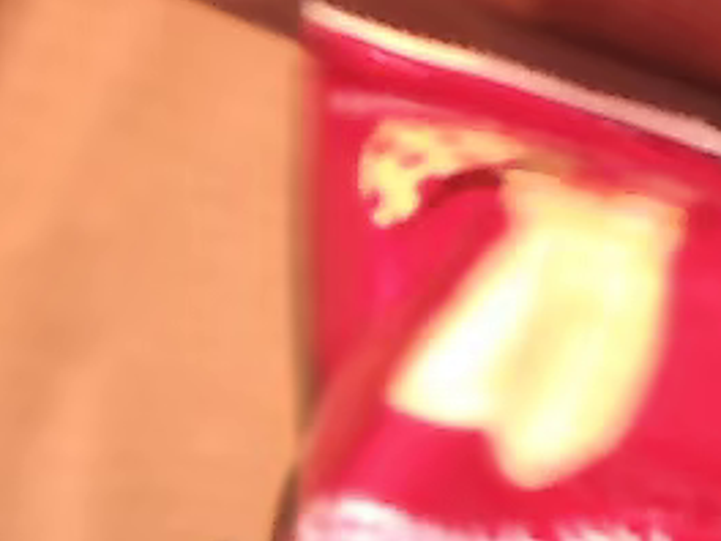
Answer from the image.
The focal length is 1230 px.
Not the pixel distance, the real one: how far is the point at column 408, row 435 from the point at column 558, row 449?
14 millimeters
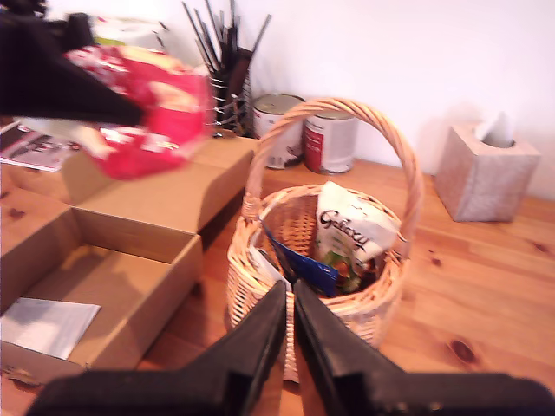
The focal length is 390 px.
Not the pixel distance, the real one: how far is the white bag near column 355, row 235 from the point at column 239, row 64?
457 millimeters
